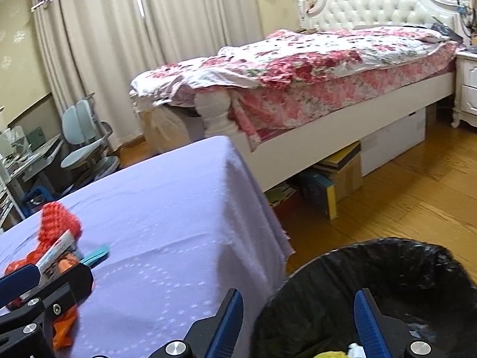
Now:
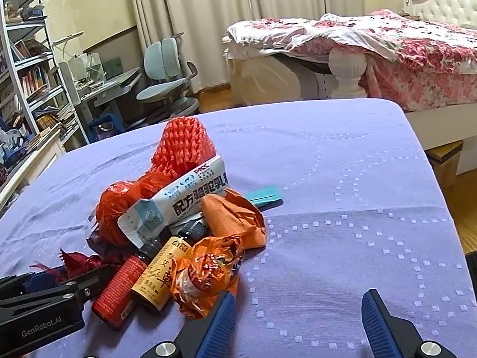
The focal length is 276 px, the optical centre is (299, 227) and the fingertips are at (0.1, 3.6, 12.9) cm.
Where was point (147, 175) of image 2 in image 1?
[32, 253]
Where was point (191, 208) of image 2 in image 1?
[55, 272]
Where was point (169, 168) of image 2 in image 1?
[47, 244]
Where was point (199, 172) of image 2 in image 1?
[56, 245]
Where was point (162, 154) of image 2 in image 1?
[42, 234]
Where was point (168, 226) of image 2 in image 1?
[42, 288]
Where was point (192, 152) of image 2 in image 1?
[56, 230]
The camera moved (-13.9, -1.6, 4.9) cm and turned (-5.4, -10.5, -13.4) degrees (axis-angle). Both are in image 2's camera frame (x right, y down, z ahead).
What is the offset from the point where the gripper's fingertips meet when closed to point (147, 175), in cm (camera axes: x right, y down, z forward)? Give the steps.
Match in image 1: (32, 253)
Lens distortion: too large to triangulate
Depth by eye ≈ 20.7 cm
Right of the camera ≈ -13.0 cm
Down from the camera ≈ -4.5 cm
Offset = (right, down, depth) − fingertips = (-13.0, -4.5, 20.7) − (0.1, 3.6, 12.9) = (-13.1, -8.1, 7.8) cm
Would the fingertips close on that exact spot? no
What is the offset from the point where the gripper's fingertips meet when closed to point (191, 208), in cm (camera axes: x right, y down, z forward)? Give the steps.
Match in image 1: (55, 272)
Lens distortion: too large to triangulate
Depth by eye ≈ 20.6 cm
Right of the camera ≈ -8.6 cm
Down from the camera ≈ -1.5 cm
Offset = (right, down, depth) − fingertips = (-8.6, -1.5, 20.6) − (0.1, 3.6, 12.9) = (-8.7, -5.1, 7.7) cm
Would the fingertips close on that exact spot? no
